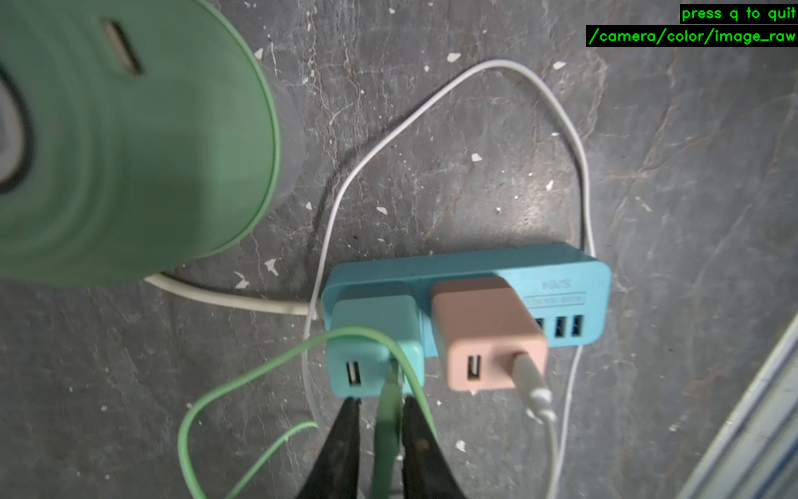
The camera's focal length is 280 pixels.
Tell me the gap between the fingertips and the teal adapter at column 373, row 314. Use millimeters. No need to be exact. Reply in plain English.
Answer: The gap is 40 mm.
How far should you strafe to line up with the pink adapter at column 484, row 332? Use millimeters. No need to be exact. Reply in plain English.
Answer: Around 39 mm to the right.
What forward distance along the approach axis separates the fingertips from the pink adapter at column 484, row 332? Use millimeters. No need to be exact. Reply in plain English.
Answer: Roughly 23 mm.
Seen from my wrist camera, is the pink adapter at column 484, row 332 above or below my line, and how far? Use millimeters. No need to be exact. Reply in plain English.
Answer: Around 11 mm up, I think.
